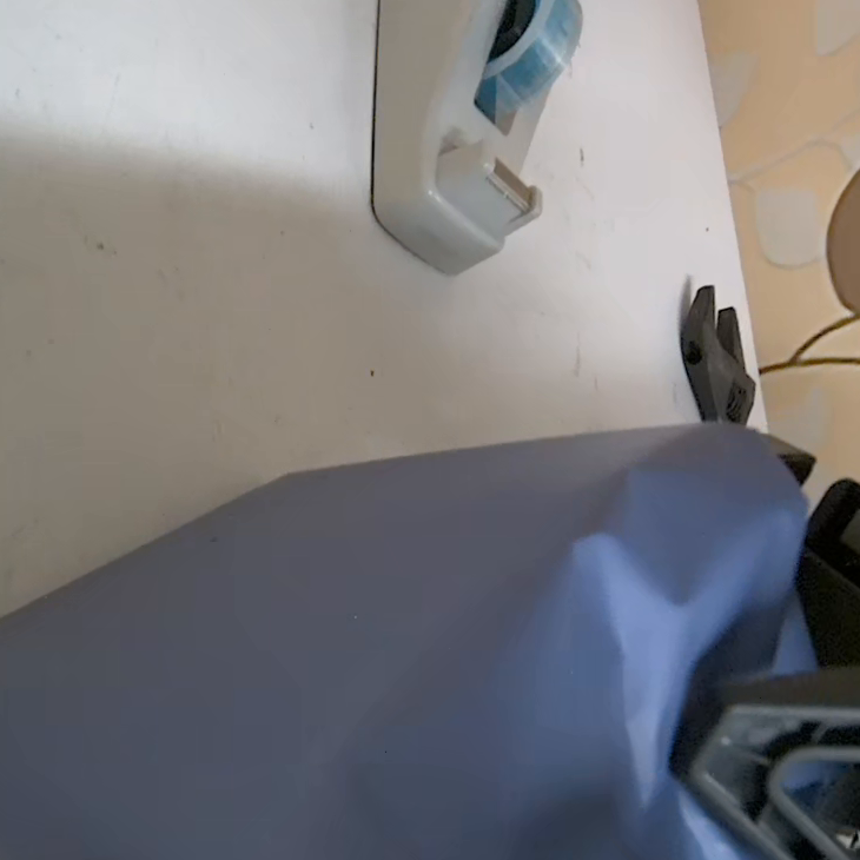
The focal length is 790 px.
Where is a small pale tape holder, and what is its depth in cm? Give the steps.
Pixel: (458, 91)
Edge pixels: (375, 74), (554, 84)
Apparent span = √((554 - 375)² + (84 - 74)²) = 179 px
True span ≈ 6.4 cm
Depth = focal length · true span / apparent span = 790 · 6.4 / 179 = 28.2 cm
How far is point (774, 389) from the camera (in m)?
0.661
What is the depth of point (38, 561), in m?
0.179
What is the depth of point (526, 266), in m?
0.358
